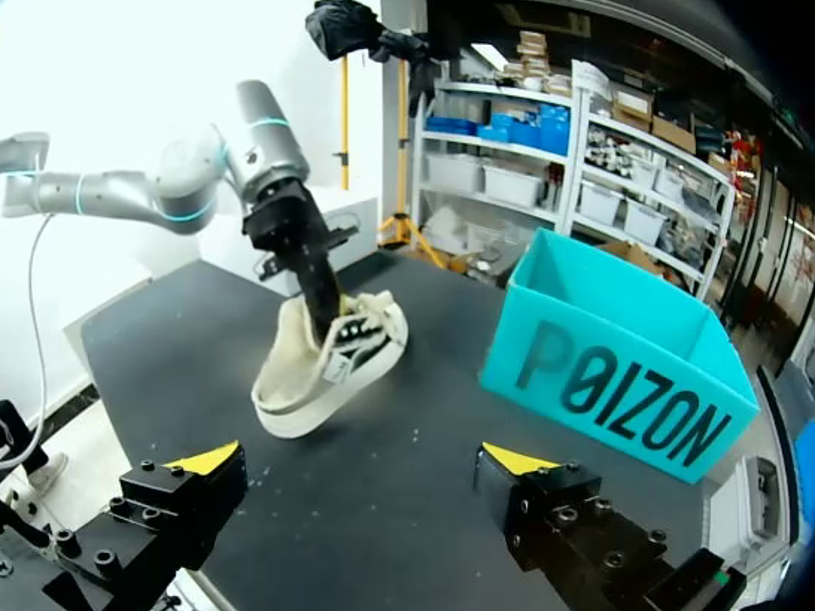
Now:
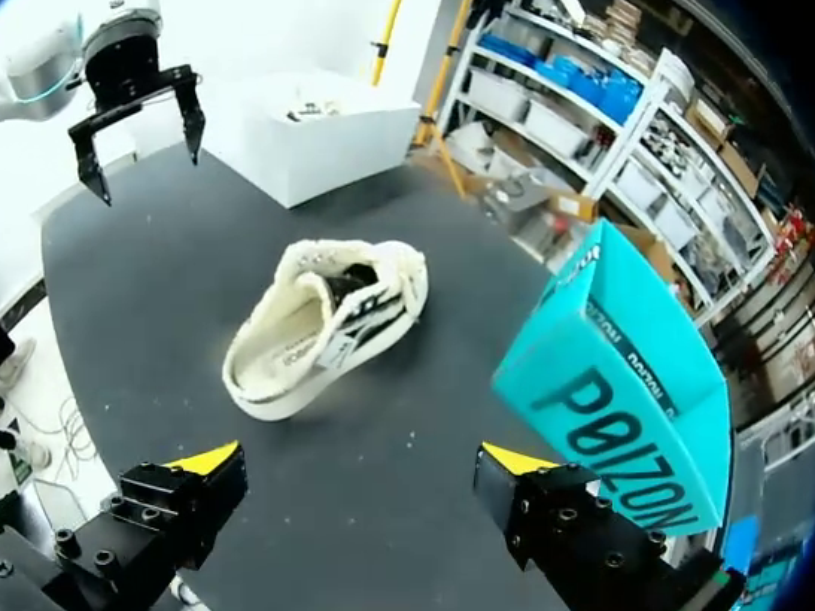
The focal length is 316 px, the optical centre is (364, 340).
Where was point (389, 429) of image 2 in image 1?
[396, 429]
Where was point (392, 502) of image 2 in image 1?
[410, 485]
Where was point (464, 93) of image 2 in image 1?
[426, 181]
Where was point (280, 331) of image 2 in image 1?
[295, 366]
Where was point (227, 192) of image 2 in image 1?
[239, 292]
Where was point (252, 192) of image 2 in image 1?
[260, 290]
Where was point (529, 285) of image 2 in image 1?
[501, 309]
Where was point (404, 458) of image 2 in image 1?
[414, 448]
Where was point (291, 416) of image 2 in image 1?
[311, 431]
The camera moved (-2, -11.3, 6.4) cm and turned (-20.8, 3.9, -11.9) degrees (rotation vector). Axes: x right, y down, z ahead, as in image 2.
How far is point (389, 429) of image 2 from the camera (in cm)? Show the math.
In image 1: (396, 429)
Lens distortion: small
With the camera's turn undone = (396, 429) rotated by (20.8, -3.9, 11.9) degrees = (367, 315)
Shift in y = 315 − 429 = -114 px
Pixels from centre = 315 − 340 = -25 px
Depth = (focal length × move down − pixels from centre × move ahead) ÷ shift = (316 × (-11.3) − (-25) × 6.4) ÷ (-114) = (-3570.8 − (-160)) ÷ (-114) = -3410.8 ÷ (-114) = 29.9 cm
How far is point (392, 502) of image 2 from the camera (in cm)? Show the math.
In image 1: (410, 485)
Lens distortion: too large to triangulate
Depth by eye ≈ 26.4 cm
